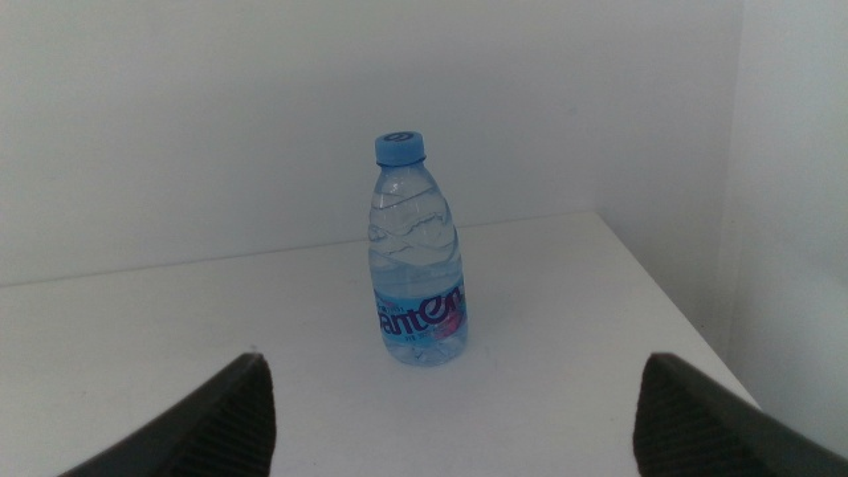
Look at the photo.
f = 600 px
(1) How much more must the gripper move forward for its fingers to be level with the bottle at (x=414, y=251)? Use mm.
Solution: 267 mm
(2) How much more must the gripper move forward for its fingers to be level with the blue cap at (x=399, y=146)? Use mm.
Solution: 271 mm
(3) Sideways move to line up with the bottle at (x=414, y=251), please. Use mm.
Solution: left 14 mm
(4) The blue cap at (x=399, y=146) - right of the hand or not? (Y/N)
Solution: N
